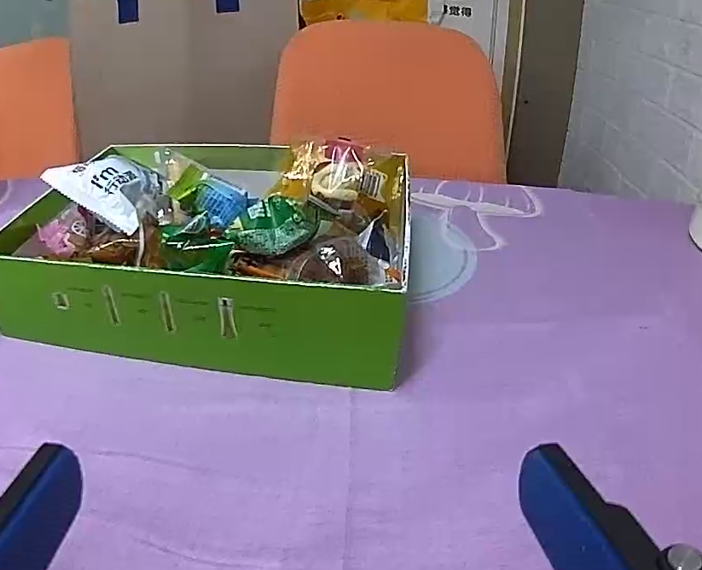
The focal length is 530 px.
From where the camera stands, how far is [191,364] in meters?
0.298

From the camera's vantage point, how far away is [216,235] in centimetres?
31.4

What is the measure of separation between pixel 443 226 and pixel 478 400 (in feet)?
0.705

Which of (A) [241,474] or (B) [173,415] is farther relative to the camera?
(B) [173,415]

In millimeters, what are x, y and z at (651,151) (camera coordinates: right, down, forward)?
(500, -219, 744)

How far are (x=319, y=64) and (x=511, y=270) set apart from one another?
49.6cm

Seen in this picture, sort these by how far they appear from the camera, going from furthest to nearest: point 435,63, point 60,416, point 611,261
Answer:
point 435,63 → point 611,261 → point 60,416

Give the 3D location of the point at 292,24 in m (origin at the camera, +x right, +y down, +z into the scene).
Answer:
(-0.091, -0.441, 0.804)

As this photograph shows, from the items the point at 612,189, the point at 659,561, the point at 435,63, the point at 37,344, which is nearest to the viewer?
the point at 659,561

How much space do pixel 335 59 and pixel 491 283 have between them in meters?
0.506

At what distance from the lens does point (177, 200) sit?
1.073 ft

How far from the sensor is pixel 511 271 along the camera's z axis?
407 mm

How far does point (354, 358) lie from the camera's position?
28.1 cm

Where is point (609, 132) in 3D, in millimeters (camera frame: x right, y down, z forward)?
(503, -292, 894)

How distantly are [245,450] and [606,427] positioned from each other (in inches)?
8.01

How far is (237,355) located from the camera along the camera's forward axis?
28.8 centimetres

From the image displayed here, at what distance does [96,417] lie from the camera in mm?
258

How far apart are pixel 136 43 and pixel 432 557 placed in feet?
2.907

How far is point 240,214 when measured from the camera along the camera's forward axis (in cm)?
34.3

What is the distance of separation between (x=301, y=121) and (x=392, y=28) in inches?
8.15

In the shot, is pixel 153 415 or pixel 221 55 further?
pixel 221 55

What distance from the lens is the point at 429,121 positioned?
768 millimetres
